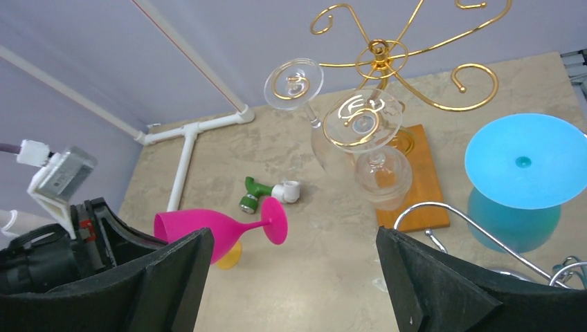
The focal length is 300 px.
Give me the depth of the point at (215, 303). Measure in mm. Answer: 628
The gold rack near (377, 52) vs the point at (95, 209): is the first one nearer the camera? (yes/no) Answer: No.
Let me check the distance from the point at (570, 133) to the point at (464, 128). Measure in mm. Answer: 413
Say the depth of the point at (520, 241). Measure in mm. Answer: 293
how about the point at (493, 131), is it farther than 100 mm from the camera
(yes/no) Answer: Yes.
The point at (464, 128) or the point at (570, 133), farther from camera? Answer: point at (464, 128)
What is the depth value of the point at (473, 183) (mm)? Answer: 223
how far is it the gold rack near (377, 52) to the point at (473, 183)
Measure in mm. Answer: 178
